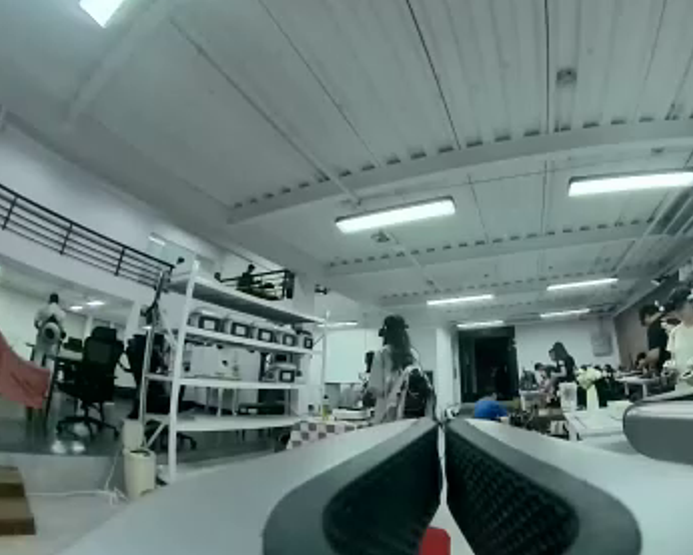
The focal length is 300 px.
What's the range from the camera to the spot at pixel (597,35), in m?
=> 1.04 metres, roughly.
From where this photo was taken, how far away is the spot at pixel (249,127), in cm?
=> 235 centimetres from the camera.
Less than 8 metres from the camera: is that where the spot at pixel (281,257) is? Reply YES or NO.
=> YES
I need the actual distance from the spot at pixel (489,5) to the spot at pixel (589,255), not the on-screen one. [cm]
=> 404 centimetres
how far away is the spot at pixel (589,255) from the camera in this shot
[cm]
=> 359 centimetres, roughly.
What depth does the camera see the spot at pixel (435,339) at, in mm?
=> Roughly 6016 millimetres.
